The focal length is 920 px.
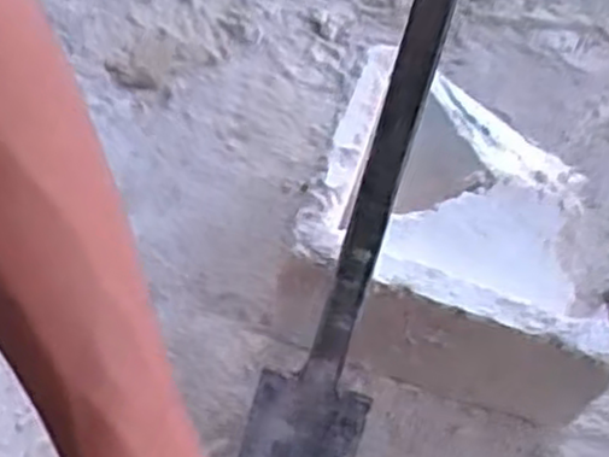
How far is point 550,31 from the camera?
2.531ft

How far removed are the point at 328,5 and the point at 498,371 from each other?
0.350 metres

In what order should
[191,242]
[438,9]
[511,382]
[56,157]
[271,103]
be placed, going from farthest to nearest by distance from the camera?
1. [271,103]
2. [191,242]
3. [511,382]
4. [438,9]
5. [56,157]

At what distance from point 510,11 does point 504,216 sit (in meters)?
0.282

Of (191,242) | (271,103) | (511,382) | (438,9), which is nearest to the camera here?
(438,9)

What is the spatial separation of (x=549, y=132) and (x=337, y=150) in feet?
0.761

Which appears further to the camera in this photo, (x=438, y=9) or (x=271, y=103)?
(x=271, y=103)

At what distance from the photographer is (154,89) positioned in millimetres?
666

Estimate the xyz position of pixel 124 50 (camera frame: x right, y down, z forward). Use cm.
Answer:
(-12.8, -12.7, 68.4)

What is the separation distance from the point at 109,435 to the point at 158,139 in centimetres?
35.2

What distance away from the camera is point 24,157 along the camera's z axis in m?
0.293

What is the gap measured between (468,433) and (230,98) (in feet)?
0.962

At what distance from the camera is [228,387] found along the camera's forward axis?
0.563m

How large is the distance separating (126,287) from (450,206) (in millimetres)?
268

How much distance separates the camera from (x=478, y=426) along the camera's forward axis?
0.561m

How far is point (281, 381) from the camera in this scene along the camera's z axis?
50.3 centimetres

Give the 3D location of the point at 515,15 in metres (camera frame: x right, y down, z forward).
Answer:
(0.173, -0.174, 0.771)

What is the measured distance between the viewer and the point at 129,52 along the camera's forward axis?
683mm

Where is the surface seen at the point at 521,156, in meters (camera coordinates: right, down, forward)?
(0.139, -0.046, 0.593)

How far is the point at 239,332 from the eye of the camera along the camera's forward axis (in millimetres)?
576

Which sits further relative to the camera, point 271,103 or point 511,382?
point 271,103

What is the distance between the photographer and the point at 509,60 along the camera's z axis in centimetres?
74.5

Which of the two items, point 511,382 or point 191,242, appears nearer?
point 511,382
